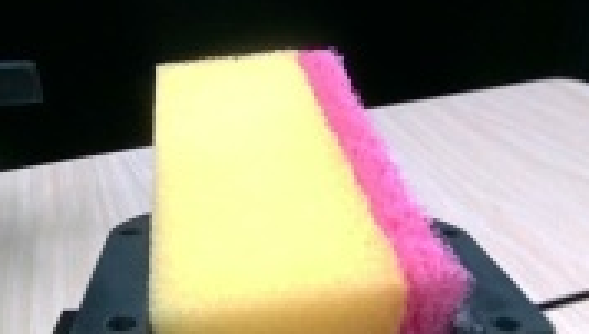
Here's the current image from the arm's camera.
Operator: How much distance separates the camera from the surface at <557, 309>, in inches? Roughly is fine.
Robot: about 13 in
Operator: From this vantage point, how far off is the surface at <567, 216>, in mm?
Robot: about 423 mm
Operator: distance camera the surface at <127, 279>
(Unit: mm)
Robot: about 83 mm
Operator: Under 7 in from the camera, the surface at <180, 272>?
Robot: yes
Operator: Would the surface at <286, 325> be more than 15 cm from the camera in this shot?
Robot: no
